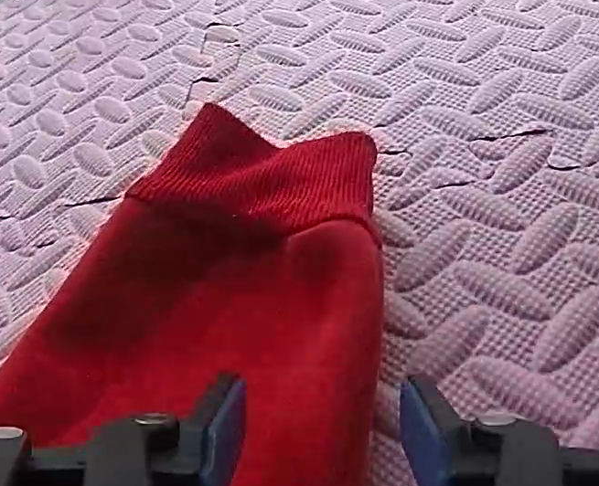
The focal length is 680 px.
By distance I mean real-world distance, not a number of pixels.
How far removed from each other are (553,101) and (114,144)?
19.6 cm

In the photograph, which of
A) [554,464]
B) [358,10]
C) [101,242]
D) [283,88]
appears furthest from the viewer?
[358,10]

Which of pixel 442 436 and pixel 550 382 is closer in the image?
pixel 442 436

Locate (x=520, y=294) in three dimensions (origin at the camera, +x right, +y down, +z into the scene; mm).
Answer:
(67, 16, 200)

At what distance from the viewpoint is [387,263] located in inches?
8.74

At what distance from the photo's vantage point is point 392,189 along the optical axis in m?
0.246

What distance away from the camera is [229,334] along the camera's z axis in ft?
0.663

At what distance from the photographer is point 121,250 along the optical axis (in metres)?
0.219

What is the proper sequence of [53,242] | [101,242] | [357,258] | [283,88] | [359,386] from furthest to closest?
[283,88]
[53,242]
[101,242]
[357,258]
[359,386]

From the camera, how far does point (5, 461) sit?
79 millimetres

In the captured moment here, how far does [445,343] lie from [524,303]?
0.027 m

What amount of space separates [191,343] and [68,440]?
0.049 meters

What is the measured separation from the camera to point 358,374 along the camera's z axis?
174 millimetres

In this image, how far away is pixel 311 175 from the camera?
219 mm

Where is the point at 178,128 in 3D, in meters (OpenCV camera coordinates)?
(-0.055, -0.052, 0.306)

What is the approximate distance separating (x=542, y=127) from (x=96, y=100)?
0.223m

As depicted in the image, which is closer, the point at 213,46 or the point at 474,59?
the point at 474,59

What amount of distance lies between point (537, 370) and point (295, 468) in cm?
7.4

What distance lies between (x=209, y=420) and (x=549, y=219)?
0.151 meters

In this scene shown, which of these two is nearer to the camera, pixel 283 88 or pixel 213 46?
pixel 283 88

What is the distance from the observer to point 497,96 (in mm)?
266

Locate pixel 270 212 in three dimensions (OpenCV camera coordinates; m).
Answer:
(-0.009, -0.010, 0.214)

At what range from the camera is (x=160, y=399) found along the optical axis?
0.638 ft
